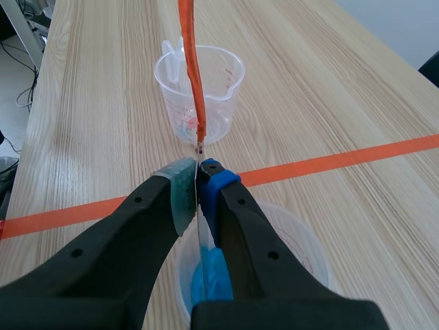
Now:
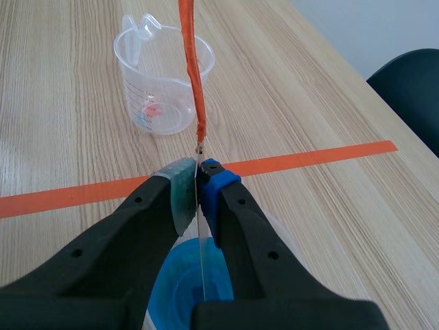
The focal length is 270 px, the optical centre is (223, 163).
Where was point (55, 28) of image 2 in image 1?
[110, 58]
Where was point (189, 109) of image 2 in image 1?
[226, 119]
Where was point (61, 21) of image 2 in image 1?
[114, 51]
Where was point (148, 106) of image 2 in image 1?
[187, 121]
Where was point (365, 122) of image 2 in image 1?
[415, 115]
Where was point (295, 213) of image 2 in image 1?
[335, 214]
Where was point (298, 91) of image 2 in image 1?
[337, 90]
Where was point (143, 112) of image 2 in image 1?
[184, 126]
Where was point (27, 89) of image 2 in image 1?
[89, 113]
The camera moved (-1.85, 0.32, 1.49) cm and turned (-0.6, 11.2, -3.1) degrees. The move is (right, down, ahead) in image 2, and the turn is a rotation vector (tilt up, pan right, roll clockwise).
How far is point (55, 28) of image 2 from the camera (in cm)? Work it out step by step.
In image 1: (110, 58)
Lens distortion: small
With the camera's turn undone = (110, 58) rotated by (0.6, -11.2, 3.1) degrees = (48, 35)
Shift in x = 48 - 55 = -7 px, too small to triangulate
Depth ≈ 37.4 cm
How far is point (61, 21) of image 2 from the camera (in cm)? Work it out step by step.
In image 1: (114, 51)
Lens distortion: small
With the camera's turn undone = (114, 51) rotated by (0.6, -11.2, 3.1) degrees = (53, 28)
Shift in x = 53 - 61 = -8 px, too small to triangulate
Depth ≈ 38.7 cm
